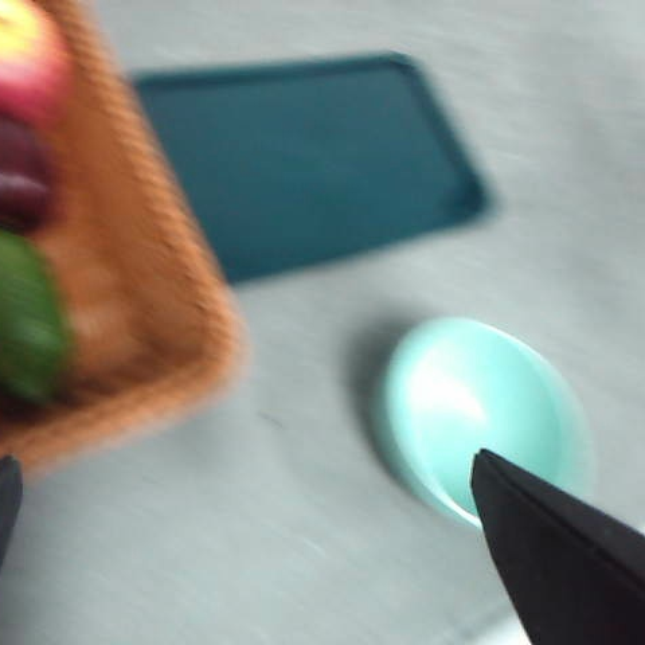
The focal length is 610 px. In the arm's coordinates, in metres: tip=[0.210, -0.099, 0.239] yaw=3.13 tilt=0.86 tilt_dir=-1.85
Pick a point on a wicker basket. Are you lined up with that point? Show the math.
Wicker basket: pixel (152, 288)
Spot straight below the gripper: (126, 565)
Gap right in the picture ≈ -0.002 m
Gap up in the picture ≈ 0.141 m
Picture right, in the arm's axes = (cos(yaw), sin(yaw)) = (cos(3.13), sin(3.13)) = (-1.000, 0.012)
Picture up, in the arm's axes = (-sin(yaw), cos(yaw)) = (-0.012, -1.000)
Move = gap right * picture right + gap up * picture up = -0.002 * (-1.000, 0.012) + 0.141 * (-0.012, -1.000) = (0.000, -0.141) m
New position = tip + move = (0.210, -0.099) + (0.000, -0.141) = (0.210, -0.240) m
Length of the move = sqrt(0.000^2 + (-0.141)^2) = 0.141 m
Lined up (within 0.02 m)? 0.141 >= 0.02, so no
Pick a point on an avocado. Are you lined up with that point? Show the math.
Avocado: pixel (4, 311)
Spot straight below the gripper: (126, 565)
Gap right in the picture ≈ -0.071 m
Gap up in the picture ≈ 0.101 m
Picture right, in the arm's axes = (cos(yaw), sin(yaw)) = (cos(3.13), sin(3.13)) = (-1.000, 0.012)
Picture up, in the arm's axes = (-sin(yaw), cos(yaw)) = (-0.012, -1.000)
Move = gap right * picture right + gap up * picture up = -0.071 * (-1.000, 0.012) + 0.101 * (-0.012, -1.000) = (0.070, -0.102) m
New position = tip + move = (0.210, -0.099) + (0.070, -0.102) = (0.280, -0.201) m
Length of the move = sqrt(0.070^2 + (-0.102)^2) = 0.124 m
Lined up (within 0.02 m)? 0.124 >= 0.02, so no
